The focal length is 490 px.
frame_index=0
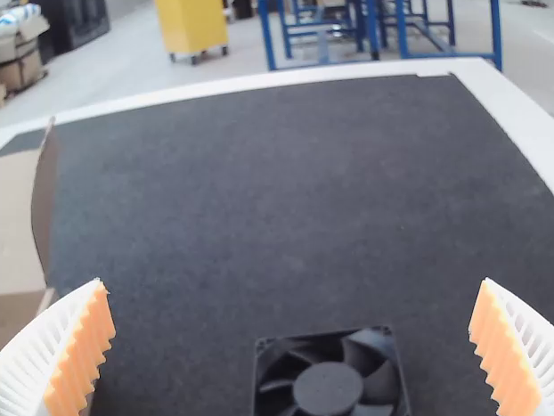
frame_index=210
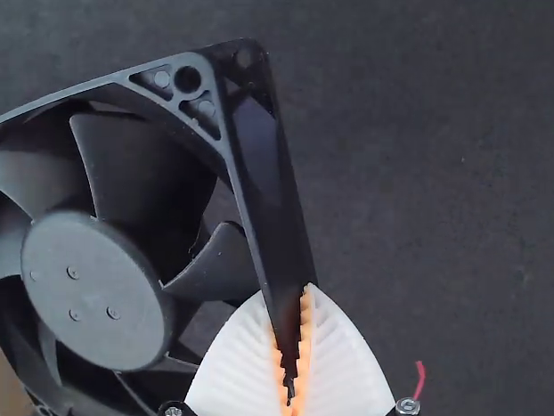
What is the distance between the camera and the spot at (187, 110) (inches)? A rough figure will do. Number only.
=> 4
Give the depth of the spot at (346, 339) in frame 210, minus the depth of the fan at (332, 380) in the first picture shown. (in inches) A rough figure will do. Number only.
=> -6
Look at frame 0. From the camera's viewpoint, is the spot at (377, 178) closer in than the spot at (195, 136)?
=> yes
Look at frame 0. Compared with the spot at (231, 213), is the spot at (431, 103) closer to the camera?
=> no
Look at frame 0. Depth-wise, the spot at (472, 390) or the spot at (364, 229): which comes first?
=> spot at (472, 390)
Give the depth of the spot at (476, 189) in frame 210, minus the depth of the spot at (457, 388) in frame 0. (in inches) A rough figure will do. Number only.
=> -3
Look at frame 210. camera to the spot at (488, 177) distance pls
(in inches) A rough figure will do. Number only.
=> 9
